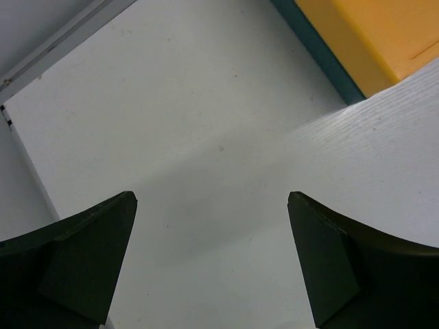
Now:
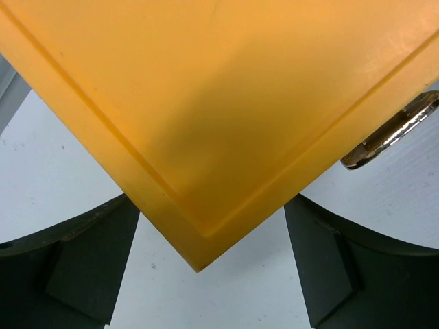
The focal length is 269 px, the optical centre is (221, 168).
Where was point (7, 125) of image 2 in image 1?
[124, 13]
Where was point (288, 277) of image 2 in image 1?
[332, 166]
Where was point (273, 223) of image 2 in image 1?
[331, 122]
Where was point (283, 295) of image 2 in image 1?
[324, 180]
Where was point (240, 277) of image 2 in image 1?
[294, 163]
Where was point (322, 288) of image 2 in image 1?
on the gripper
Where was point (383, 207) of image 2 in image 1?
[413, 120]
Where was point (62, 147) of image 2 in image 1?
[171, 38]
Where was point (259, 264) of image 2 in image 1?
[312, 154]
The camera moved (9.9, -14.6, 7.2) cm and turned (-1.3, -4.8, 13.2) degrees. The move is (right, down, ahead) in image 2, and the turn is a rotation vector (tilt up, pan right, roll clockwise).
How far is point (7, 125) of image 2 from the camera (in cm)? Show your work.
Same point in image 1: (124, 13)
Lens distortion: small
With the camera's turn undone = (124, 13) rotated by (1.3, 4.8, -13.2) degrees = (115, 33)
Shift in x = 115 - 7 = 108 px
Pixels from centre = 115 - 221 = -106 px
Depth = (focal length * move right - pixels from centre * move ahead) / shift = (269 * 9.9 - (-106) * 7.2) / 108 = (2663.1 - (-763.2)) / 108 = 3426.3 / 108 = 31.7 cm
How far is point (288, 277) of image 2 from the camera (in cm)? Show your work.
Same point in image 1: (332, 166)
Lens distortion: small
With the camera's turn undone = (332, 166) rotated by (1.3, 4.8, -13.2) degrees = (355, 131)
Shift in y = 131 - 277 = -146 px
Pixels from centre = 131 - 168 = -37 px
Depth = (focal length * move down - pixels from centre * move ahead) / shift = (269 * (-14.6) - (-37) * 7.2) / (-146) = (-3927.4 - (-266.4)) / (-146) = -3661 / (-146) = 25.1 cm
